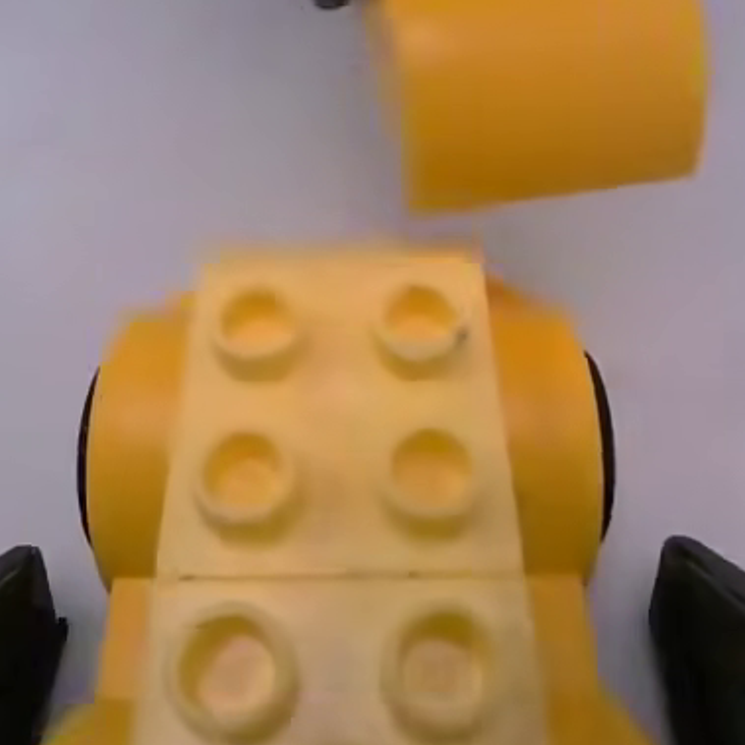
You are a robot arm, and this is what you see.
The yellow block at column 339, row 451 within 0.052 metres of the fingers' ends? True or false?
True.
